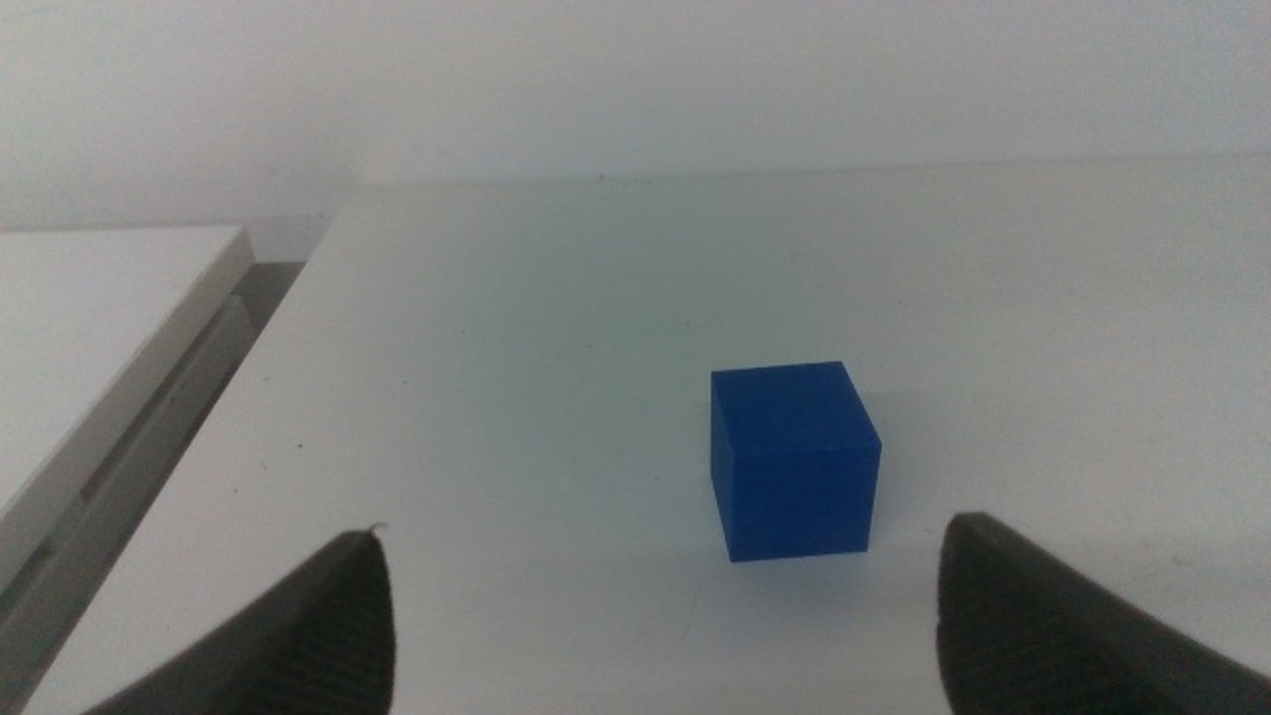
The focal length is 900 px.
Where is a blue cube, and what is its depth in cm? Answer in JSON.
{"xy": [797, 445], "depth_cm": 29.3}
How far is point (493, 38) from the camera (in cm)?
56.7
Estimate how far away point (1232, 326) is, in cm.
43.2
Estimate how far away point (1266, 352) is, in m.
0.41
